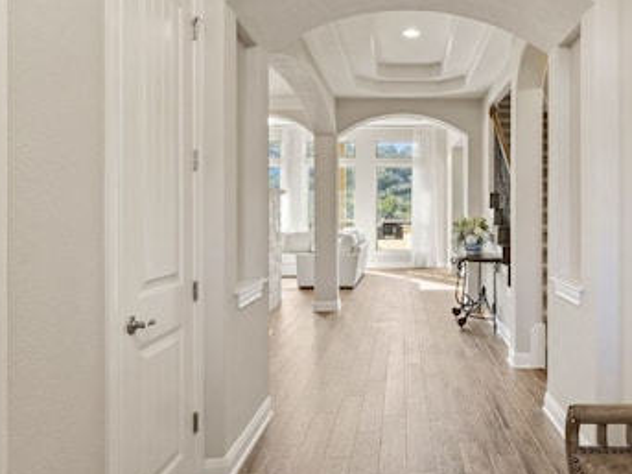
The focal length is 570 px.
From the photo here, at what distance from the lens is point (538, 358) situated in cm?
454

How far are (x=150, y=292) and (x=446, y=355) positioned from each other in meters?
3.36

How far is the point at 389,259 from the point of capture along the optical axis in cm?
1217

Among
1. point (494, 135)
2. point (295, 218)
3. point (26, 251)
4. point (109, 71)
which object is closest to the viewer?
point (26, 251)

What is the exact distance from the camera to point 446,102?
7561 millimetres

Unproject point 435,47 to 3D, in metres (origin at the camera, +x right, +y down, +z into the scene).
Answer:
(1.33, -2.09, 6.06)

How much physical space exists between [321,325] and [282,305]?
169cm

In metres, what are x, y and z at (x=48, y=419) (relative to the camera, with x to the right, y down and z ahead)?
(-0.70, 0.49, 1.71)

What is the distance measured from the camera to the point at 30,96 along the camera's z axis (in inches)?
63.3

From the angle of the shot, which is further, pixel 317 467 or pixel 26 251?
pixel 317 467

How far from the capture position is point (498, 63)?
19.0 ft

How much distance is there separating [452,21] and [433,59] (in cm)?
158

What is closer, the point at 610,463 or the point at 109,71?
the point at 610,463

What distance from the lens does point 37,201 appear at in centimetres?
165

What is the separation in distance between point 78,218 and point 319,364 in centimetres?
336

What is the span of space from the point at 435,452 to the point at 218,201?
1.72 m

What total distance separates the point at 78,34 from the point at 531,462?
273 cm

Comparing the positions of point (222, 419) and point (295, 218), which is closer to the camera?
point (222, 419)

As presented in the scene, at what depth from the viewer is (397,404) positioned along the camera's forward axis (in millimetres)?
3795

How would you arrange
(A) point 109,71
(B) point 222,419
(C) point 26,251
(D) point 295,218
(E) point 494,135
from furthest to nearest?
(D) point 295,218
(E) point 494,135
(B) point 222,419
(A) point 109,71
(C) point 26,251

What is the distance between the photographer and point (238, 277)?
327 centimetres

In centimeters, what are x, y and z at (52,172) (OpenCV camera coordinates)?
(-71, -18, 171)

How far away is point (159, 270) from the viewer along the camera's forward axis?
2390mm
